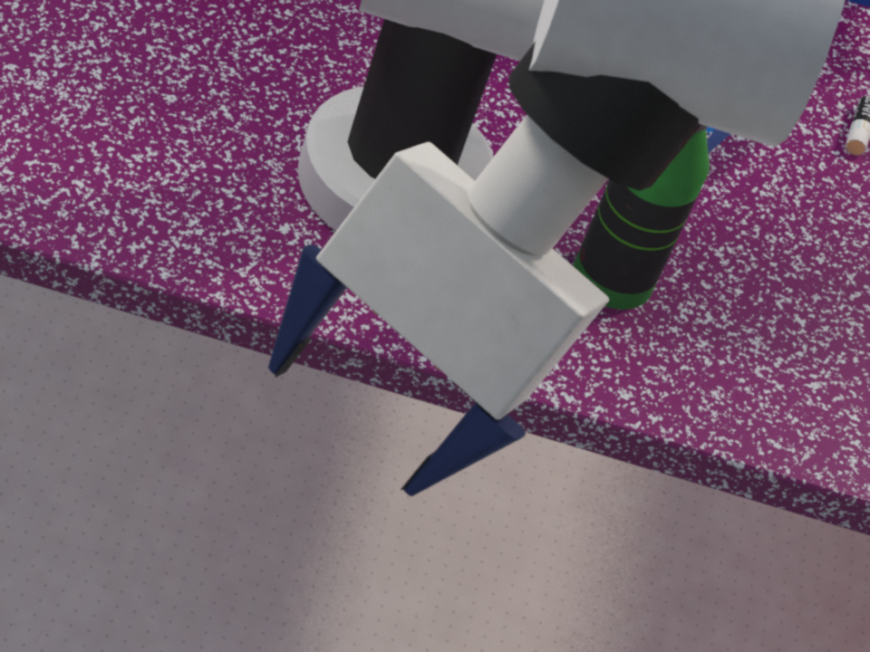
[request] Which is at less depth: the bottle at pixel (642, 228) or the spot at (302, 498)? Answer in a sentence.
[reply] It looks like the bottle at pixel (642, 228) is nearer.
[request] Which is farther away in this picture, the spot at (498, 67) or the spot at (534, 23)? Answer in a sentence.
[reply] It's the spot at (498, 67).
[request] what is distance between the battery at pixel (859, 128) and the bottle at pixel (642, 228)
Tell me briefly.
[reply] 0.9 ft
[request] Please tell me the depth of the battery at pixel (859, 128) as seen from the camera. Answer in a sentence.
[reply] Its depth is about 5.3 ft.
